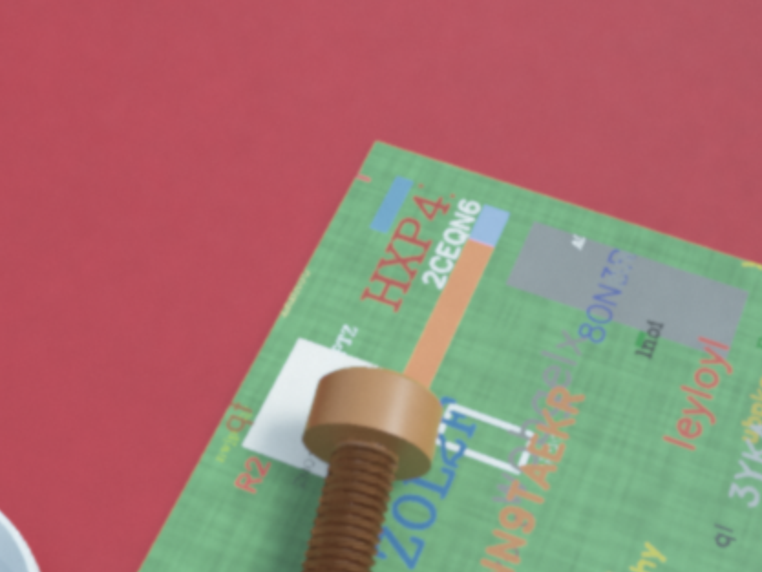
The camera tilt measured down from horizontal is 58°.
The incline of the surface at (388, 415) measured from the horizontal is 20°.
